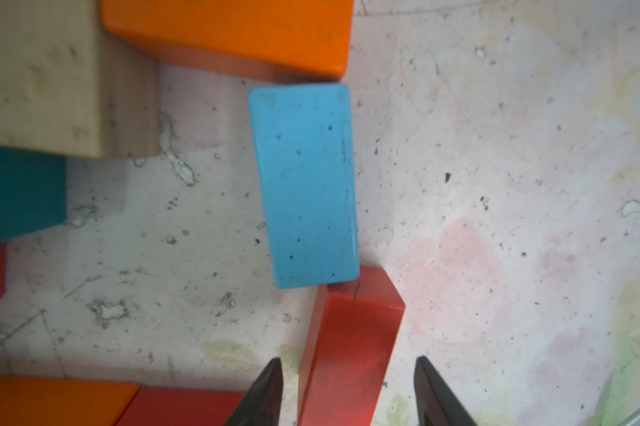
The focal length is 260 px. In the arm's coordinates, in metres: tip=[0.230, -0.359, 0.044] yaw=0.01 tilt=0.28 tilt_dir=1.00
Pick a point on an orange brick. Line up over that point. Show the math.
Orange brick: pixel (278, 41)
Spot straight below the gripper: (349, 370)
Offset right in the image ~ -0.019 m
Offset up in the image ~ 0.099 m
Image right, in the arm's axes = (cos(yaw), sin(yaw)) = (cos(0.01), sin(0.01)) = (1.000, 0.010)
Image up, in the arm's axes = (-sin(yaw), cos(yaw)) = (-0.010, 1.000)
Move = offset right * image right + offset up * image up = -0.019 * (1.000, 0.010) + 0.099 * (-0.010, 1.000) = (-0.020, 0.099) m
Goal = tip + move = (0.230, -0.359) + (-0.020, 0.099) = (0.210, -0.260) m
Distance to move = sqrt((-0.020)**2 + 0.099**2) = 0.101 m
Already lined up (within 0.02 m)? 0.101 >= 0.02, so no
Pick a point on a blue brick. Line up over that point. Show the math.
Blue brick: pixel (301, 116)
Spot straight below the gripper: (349, 370)
Offset right in the image ~ -0.014 m
Offset up in the image ~ 0.082 m
Image right, in the arm's axes = (cos(yaw), sin(yaw)) = (cos(0.01), sin(0.01)) = (1.000, 0.010)
Image up, in the arm's axes = (-sin(yaw), cos(yaw)) = (-0.010, 1.000)
Move = offset right * image right + offset up * image up = -0.014 * (1.000, 0.010) + 0.082 * (-0.010, 1.000) = (-0.015, 0.082) m
Goal = tip + move = (0.230, -0.359) + (-0.015, 0.082) = (0.215, -0.277) m
Distance to move = sqrt((-0.015)**2 + 0.082**2) = 0.083 m
Already lined up (within 0.02 m)? 0.083 >= 0.02, so no
